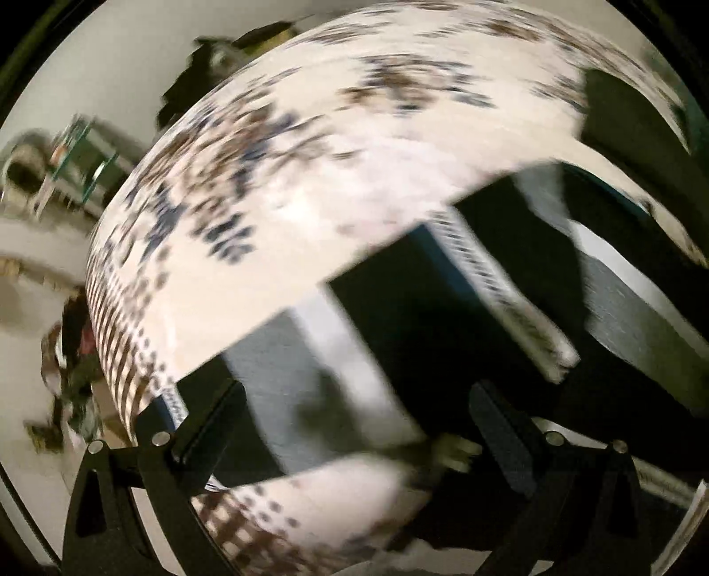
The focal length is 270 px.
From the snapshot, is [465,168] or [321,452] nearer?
[321,452]

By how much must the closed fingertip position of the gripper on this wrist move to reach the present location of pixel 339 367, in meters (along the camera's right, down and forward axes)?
(-0.011, 0.012, 0.052)

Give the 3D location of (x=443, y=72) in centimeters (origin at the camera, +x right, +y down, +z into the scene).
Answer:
(13.7, -35.5, 30.0)

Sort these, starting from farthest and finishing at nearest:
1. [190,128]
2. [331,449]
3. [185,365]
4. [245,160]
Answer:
[190,128], [245,160], [185,365], [331,449]

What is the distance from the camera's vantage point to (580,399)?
0.138m

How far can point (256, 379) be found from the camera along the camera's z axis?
0.191 meters

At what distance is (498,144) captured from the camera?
0.249 m

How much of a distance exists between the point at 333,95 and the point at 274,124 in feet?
0.311

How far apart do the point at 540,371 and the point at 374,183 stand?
0.222 meters

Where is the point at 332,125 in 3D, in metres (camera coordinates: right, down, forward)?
(-0.030, -0.219, 0.291)

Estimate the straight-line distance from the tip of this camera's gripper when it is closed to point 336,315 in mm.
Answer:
72

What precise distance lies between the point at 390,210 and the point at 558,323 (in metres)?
0.173

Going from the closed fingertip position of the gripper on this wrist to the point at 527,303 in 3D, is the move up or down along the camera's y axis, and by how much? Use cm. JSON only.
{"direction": "up", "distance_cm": 3.2}

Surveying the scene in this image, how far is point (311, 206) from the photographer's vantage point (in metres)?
0.249

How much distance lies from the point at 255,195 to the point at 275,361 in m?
0.181

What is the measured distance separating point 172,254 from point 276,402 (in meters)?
0.214

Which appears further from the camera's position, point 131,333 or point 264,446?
point 131,333

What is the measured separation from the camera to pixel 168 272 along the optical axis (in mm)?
253

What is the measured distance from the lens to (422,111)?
27.6 cm

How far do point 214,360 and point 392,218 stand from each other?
20.0cm

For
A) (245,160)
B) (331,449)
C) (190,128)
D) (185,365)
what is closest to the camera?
(331,449)

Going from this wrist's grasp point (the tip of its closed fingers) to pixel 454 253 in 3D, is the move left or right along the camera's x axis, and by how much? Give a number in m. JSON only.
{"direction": "right", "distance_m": 0.075}

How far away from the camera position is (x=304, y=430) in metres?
0.172

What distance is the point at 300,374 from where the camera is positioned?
7.33 inches

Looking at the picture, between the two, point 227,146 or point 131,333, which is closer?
point 131,333

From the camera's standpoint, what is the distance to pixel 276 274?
224 millimetres

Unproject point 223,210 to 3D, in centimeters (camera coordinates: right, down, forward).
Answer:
(-14.8, -9.9, 26.7)
